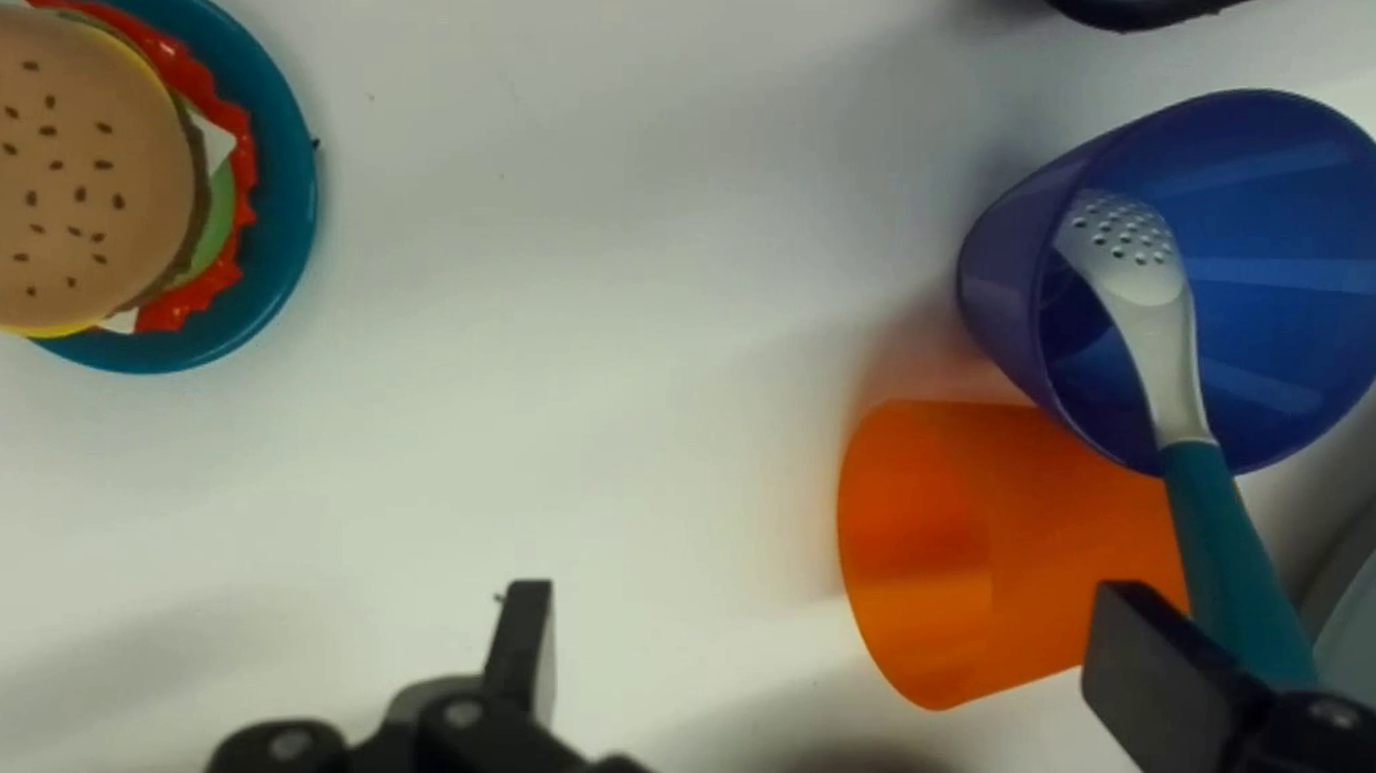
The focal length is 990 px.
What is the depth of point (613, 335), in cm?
27.4
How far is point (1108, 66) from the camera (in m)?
0.26
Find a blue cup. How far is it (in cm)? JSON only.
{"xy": [1310, 268], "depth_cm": 21.8}
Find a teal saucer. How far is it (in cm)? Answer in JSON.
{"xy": [282, 229], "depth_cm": 25.2}
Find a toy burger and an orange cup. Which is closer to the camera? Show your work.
Toy burger: at (24, 175), depth ≈ 19.4 cm
Orange cup: at (999, 538), depth ≈ 22.0 cm
Compare the depths: 19.4 < 22.0
Answer: toy burger
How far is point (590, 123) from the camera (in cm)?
25.9
